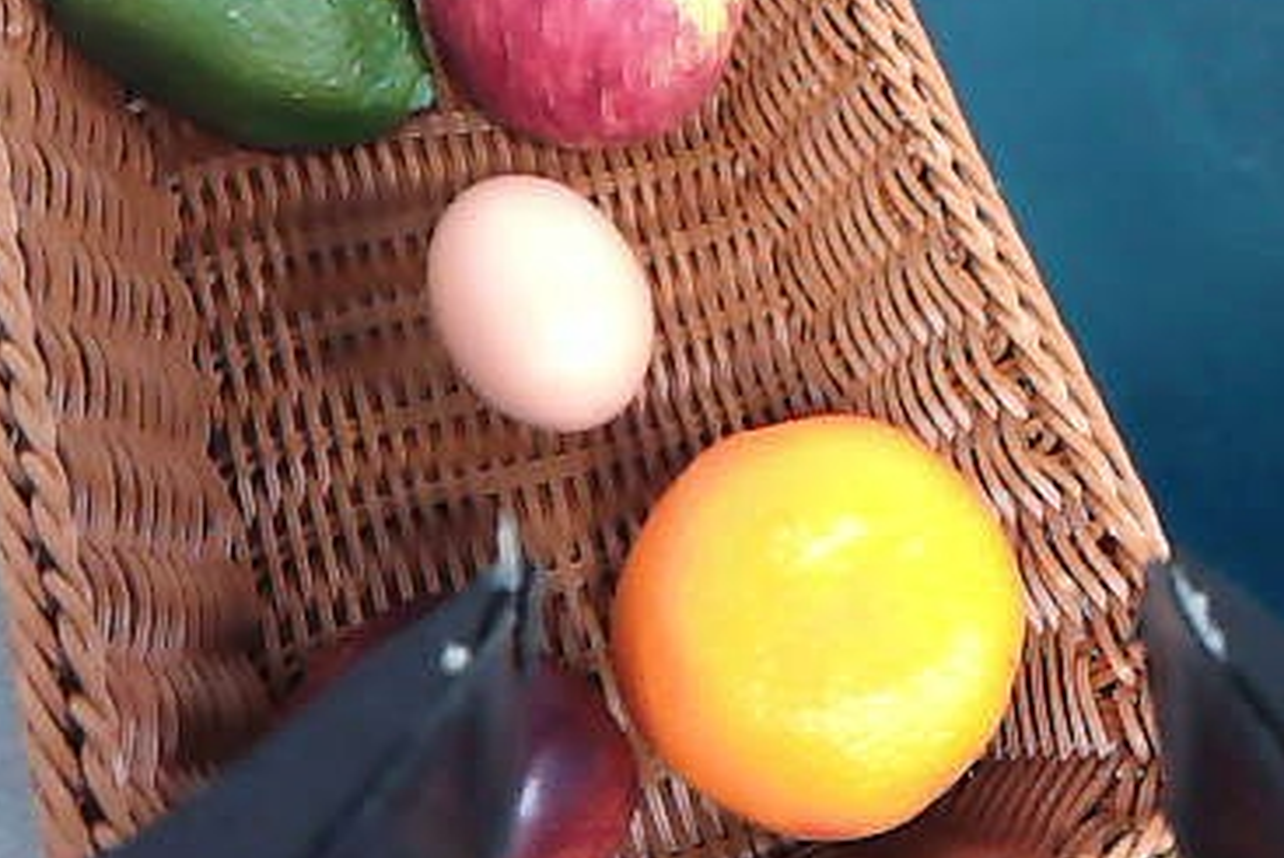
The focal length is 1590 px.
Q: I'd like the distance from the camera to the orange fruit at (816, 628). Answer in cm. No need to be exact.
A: 28 centimetres
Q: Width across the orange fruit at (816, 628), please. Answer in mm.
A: 75 millimetres
